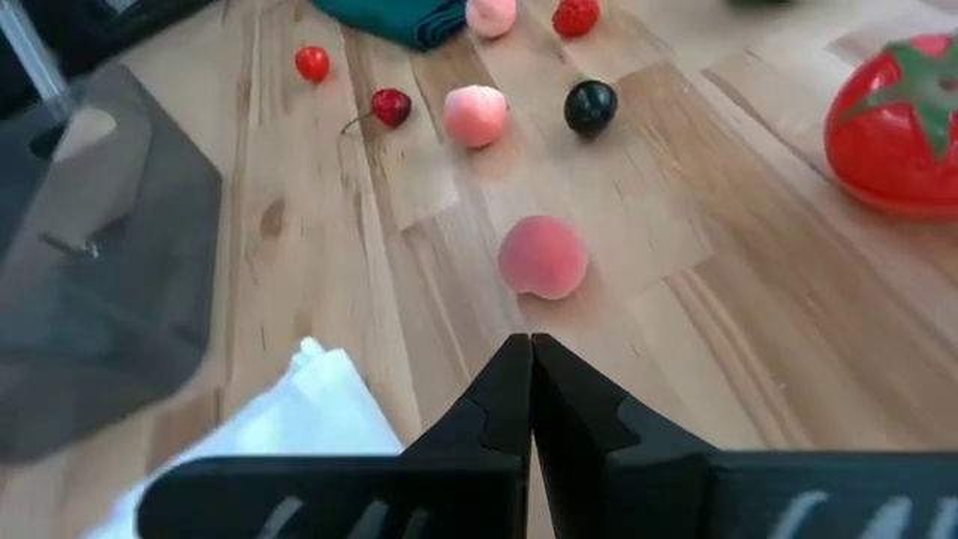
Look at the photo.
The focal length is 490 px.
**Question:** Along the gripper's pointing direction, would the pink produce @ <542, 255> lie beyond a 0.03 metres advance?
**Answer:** Yep

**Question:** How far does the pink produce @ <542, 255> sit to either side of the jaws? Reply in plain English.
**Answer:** 0.009 metres right to line up with the pink produce @ <542, 255>.

